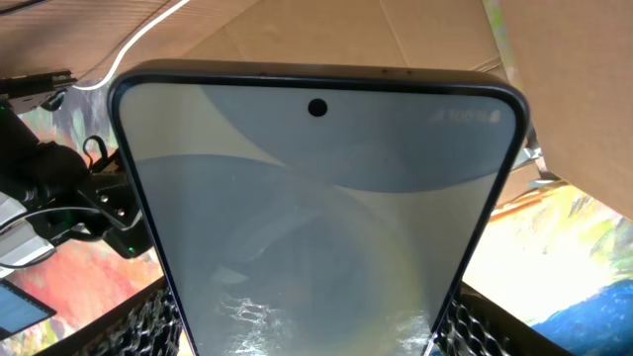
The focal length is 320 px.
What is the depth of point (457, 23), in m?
0.805
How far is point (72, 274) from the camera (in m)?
1.335
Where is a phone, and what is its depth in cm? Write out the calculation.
Pixel: (319, 172)
Edges: (142, 205), (488, 217)
Apparent size = sqrt((488 - 142)**2 + (217 - 205)**2) = 346 px
Real size ~ 7.6 cm
Distance from the camera = focal length * real size / apparent size = 320 * 7.6 / 346 = 7.0 cm
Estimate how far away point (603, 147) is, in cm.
63.0
